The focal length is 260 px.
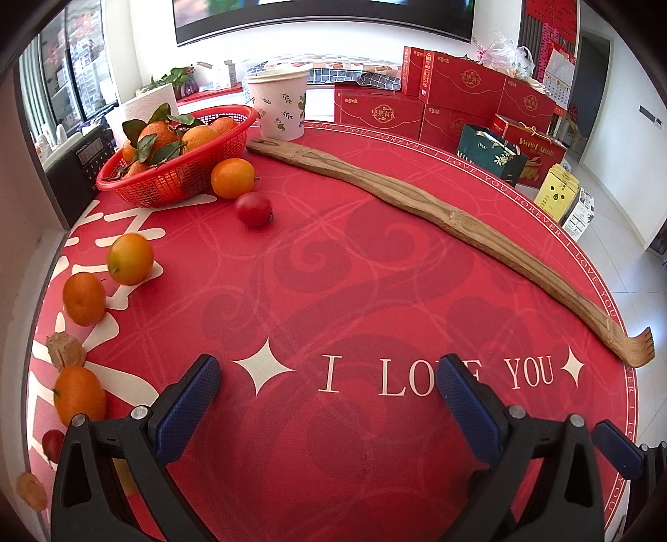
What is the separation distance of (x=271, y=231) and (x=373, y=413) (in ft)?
0.41

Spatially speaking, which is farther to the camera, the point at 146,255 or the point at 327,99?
the point at 327,99

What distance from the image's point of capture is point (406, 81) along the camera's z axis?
93.6 centimetres

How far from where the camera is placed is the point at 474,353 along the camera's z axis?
0.11 meters

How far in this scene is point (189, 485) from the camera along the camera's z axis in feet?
0.25

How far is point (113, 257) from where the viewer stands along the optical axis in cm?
11.3

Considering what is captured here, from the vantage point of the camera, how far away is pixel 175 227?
17.2 cm

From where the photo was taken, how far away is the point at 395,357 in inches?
4.52

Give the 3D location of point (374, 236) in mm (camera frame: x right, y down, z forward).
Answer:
(30, -31, 161)

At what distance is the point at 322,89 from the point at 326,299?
1406 mm

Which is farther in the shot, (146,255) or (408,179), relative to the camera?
(408,179)

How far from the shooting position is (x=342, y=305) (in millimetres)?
132

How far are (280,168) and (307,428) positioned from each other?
208 millimetres

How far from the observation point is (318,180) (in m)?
0.20

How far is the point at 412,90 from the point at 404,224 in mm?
1273

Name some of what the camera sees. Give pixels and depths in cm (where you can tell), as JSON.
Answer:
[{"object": "round red table", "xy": [333, 271], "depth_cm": 14.4}, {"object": "red mesh basket", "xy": [166, 183]}, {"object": "long wooden back scratcher", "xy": [438, 217], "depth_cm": 16.3}, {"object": "paper cup", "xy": [279, 106], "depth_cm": 21.4}, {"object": "black radio", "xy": [79, 166]}, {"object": "small red fruit", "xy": [253, 209], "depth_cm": 15.2}]

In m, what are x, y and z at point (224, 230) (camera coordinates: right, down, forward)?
(-0.072, -0.038, 0.167)

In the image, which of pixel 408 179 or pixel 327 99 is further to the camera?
pixel 327 99
